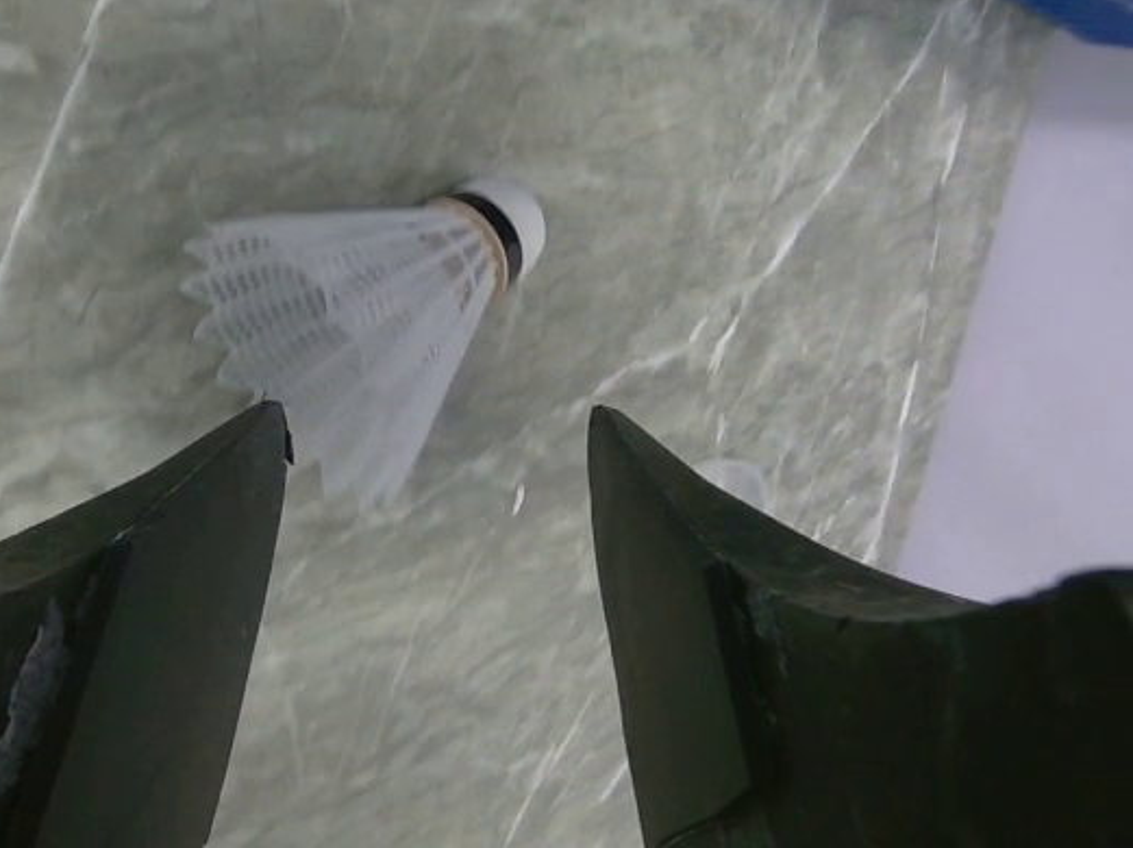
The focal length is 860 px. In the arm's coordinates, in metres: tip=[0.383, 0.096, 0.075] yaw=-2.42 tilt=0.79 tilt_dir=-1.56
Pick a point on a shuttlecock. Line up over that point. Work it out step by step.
Shuttlecock: at (312, 277)
Where the gripper would land: (309, 342)
Error right in the image: about 0.000 m
Error up in the image: about 0.016 m
Image right, in the arm's axes = (cos(yaw), sin(yaw)) = (cos(-2.42), sin(-2.42)) = (-0.751, -0.661)
Image up, in the arm's axes = (-sin(yaw), cos(yaw)) = (0.661, -0.751)
Move = error right * image right + error up * image up = 0.000 * (-0.751, -0.661) + 0.016 * (0.661, -0.751) = (0.011, -0.012) m
Target = tip + move = (0.383, 0.096) + (0.011, -0.012) = (0.394, 0.084) m
Distance to move = sqrt(0.011^2 + (-0.012)^2) = 0.016 m
Lined up to begin with (within 0.02 m)? 0.016 < 0.02, so yes
